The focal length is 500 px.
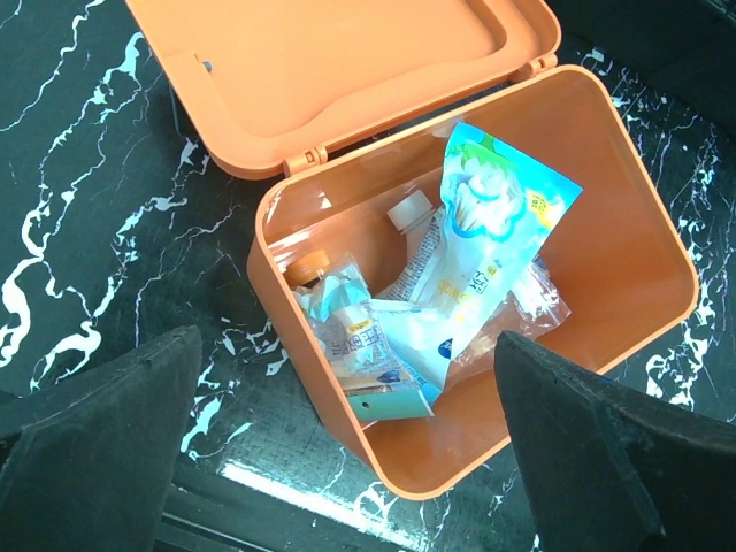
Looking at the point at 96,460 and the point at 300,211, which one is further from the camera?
the point at 300,211

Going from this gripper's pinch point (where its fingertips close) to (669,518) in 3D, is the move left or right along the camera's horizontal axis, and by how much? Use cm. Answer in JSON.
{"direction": "right", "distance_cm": 4.9}

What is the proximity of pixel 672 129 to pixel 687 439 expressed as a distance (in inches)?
19.45

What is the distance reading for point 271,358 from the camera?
0.329 meters

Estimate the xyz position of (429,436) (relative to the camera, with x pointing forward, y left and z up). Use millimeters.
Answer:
(280, -34, -90)

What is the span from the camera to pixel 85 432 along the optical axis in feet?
0.276

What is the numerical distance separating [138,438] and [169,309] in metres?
0.223

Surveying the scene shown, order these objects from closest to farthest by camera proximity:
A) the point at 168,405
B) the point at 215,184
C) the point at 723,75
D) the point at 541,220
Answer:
the point at 168,405
the point at 541,220
the point at 215,184
the point at 723,75

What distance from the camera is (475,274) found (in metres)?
0.282

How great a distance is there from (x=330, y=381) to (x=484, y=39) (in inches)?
8.99

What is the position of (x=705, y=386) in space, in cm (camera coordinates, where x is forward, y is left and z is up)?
(44.0, -29.6, -9.8)

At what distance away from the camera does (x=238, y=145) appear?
0.766 ft

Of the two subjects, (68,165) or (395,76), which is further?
(68,165)

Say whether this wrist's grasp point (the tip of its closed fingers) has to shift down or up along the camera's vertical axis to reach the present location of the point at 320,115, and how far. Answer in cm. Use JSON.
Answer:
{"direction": "up", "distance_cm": 10.0}

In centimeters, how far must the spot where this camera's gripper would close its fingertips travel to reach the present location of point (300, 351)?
12.1

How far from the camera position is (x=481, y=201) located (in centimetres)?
27.7

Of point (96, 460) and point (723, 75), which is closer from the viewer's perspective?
point (96, 460)

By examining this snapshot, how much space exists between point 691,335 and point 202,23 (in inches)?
17.94

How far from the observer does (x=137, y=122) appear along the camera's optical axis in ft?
1.062

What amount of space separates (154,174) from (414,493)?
0.826 feet

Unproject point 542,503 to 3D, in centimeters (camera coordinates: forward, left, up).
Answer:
(11.3, -4.0, -5.2)

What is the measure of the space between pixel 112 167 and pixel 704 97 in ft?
1.619

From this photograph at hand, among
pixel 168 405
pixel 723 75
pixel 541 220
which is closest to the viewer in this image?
pixel 168 405

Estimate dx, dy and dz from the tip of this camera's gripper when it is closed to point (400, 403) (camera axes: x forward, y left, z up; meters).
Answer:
(0.124, -0.025, -0.051)

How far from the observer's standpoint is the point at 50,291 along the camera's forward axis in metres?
0.294

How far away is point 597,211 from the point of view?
1.056 feet

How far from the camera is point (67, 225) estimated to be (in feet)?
0.991
